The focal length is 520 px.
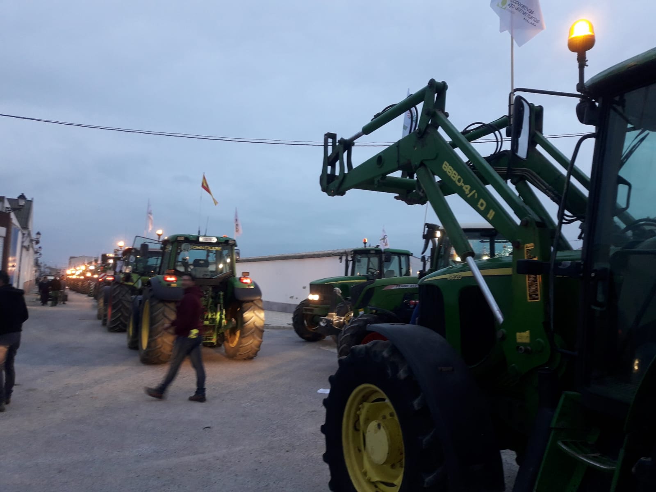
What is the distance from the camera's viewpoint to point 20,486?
3977 millimetres

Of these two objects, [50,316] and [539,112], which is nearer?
[539,112]

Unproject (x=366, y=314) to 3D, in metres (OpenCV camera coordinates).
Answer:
(0.58, 1.03, 7.92)

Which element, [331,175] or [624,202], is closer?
[624,202]

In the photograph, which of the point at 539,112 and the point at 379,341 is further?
the point at 539,112

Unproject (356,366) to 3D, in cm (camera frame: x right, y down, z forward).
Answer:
(18, 78, 337)

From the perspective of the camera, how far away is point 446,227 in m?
3.70

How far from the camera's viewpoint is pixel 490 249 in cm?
671

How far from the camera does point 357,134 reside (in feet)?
17.3

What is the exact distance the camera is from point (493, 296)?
10.9 ft

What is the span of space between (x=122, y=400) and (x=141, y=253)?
5.16m

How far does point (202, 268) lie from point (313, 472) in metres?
6.58

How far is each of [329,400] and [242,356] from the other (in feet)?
20.4

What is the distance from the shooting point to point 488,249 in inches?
265

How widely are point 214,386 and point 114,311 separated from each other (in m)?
7.16

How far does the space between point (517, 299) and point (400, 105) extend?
7.17ft

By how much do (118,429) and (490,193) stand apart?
444 cm

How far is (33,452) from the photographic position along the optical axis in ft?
15.4

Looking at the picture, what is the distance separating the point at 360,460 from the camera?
137 inches

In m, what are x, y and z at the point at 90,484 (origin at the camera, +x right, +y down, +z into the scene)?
(-1.83, 1.84, 4.04)

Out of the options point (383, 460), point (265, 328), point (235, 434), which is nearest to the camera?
point (383, 460)

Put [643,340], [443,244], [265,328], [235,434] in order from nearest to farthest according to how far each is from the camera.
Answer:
[643,340]
[235,434]
[443,244]
[265,328]

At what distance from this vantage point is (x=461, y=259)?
3.34 meters
